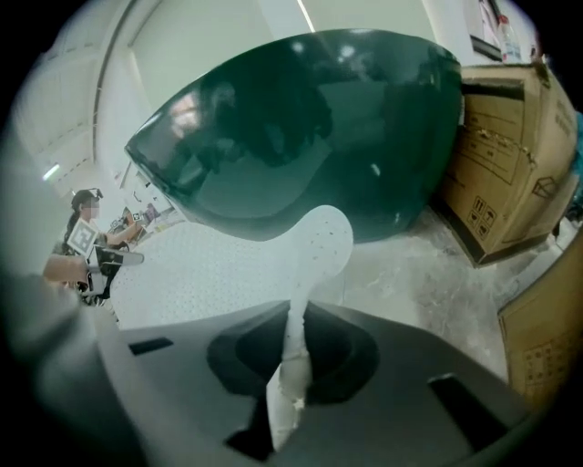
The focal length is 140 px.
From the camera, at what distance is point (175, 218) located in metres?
0.880

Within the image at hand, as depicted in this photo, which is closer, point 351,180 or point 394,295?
point 351,180

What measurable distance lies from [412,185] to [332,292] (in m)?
0.349

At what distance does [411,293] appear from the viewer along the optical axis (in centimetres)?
29.1

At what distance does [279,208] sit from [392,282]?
0.376 m

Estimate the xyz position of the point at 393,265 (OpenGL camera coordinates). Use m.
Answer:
(0.299, -0.103, -0.364)

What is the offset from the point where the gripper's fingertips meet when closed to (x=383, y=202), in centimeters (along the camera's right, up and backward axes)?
(22.0, 12.7, -19.5)

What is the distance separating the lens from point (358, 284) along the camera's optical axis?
36.6 centimetres

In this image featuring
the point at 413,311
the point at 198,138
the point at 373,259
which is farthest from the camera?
the point at 373,259

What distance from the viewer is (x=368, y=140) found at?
202 mm

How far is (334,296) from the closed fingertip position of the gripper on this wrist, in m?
0.308

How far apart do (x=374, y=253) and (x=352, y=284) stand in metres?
0.134

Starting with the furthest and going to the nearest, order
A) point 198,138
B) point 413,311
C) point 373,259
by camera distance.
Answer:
1. point 373,259
2. point 413,311
3. point 198,138

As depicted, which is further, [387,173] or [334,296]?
[334,296]

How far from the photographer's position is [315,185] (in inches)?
11.30

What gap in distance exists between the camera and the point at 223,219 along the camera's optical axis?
0.400 meters

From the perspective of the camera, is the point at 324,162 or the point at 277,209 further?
the point at 277,209

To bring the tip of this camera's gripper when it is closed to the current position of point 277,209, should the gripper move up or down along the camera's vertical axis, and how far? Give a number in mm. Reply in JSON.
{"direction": "up", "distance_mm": 112}

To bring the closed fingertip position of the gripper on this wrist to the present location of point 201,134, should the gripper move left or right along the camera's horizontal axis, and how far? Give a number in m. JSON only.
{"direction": "left", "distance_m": 0.189}

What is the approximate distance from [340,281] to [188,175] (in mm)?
518

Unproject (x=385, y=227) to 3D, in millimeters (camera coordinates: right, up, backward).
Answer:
(274, 14, -379)

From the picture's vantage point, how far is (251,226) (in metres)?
0.412

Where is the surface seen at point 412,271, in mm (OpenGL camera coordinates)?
(344, -116, -330)

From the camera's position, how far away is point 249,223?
1.311ft

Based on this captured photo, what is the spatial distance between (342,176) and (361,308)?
0.328 metres

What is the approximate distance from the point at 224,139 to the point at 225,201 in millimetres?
163

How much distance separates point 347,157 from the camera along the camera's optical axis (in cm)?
23.3
